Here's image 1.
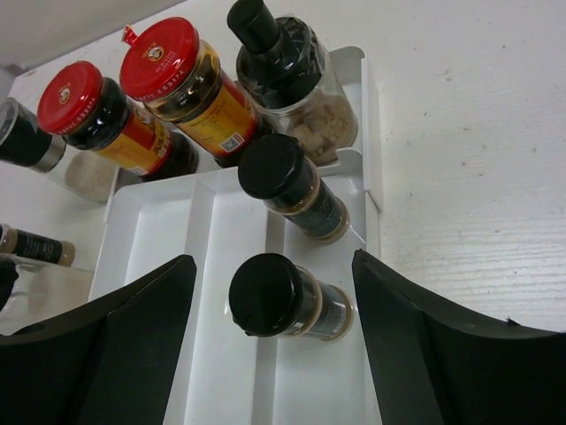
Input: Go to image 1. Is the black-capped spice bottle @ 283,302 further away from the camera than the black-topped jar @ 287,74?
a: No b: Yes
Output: a
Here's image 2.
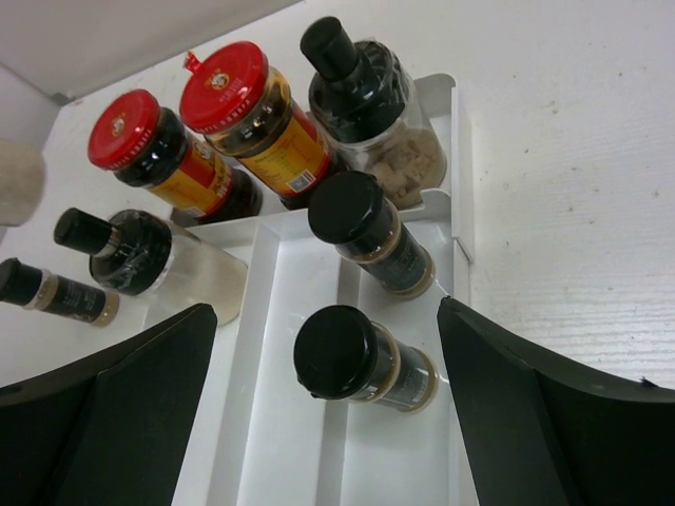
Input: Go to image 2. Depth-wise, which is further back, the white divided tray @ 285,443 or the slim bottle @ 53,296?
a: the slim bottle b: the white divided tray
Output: a
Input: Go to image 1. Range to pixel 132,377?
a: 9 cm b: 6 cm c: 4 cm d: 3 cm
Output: a
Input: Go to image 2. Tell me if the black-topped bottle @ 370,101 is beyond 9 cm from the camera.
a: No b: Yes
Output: b
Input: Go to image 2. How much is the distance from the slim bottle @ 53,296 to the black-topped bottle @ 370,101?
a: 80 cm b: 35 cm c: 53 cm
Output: b
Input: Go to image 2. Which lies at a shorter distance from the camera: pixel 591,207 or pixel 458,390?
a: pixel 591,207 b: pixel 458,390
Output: b
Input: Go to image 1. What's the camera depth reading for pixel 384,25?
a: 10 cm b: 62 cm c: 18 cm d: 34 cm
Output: d
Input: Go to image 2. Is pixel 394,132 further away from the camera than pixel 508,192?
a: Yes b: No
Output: b
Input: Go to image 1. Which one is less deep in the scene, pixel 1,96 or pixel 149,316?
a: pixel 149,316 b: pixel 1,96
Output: a
